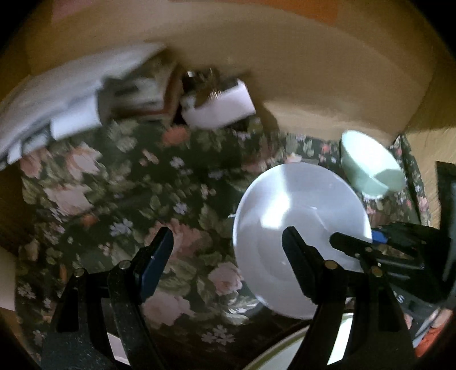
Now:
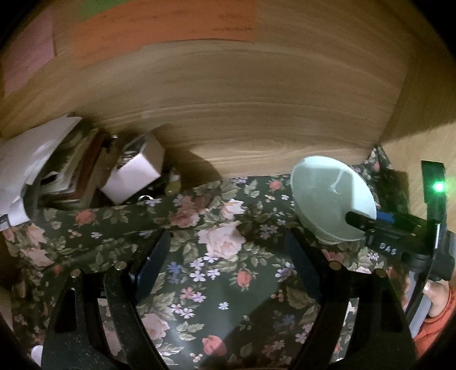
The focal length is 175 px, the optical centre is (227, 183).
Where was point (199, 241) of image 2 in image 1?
hidden
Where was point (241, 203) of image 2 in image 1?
[300, 158]
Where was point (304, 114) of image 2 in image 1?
[354, 93]
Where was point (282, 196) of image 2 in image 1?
[331, 159]
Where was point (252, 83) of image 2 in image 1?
[325, 58]
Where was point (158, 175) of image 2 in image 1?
[253, 110]
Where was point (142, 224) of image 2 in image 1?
[226, 158]
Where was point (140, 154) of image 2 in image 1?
[243, 86]
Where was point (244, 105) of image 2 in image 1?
[316, 73]
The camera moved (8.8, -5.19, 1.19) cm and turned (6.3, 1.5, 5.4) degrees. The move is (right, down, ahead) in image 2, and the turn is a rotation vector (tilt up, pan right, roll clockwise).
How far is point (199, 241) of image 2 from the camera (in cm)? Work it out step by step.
In image 1: hidden, so can't triangulate
Depth ~ 20.4 cm
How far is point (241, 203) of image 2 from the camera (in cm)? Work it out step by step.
In image 1: (300, 158)
Lens distortion: too large to triangulate
Depth ~ 25.7 cm
